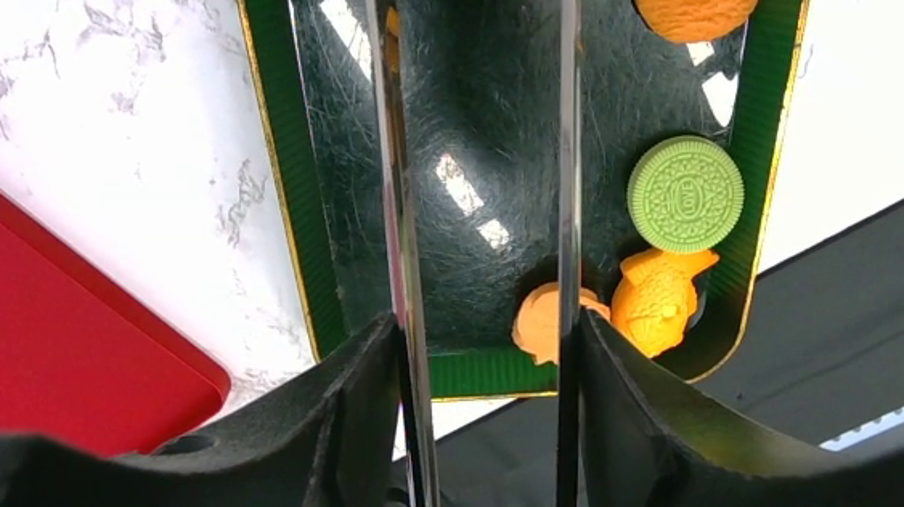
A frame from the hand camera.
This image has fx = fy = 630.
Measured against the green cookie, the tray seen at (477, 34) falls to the left in the image.
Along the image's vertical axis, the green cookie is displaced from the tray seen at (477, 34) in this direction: down.
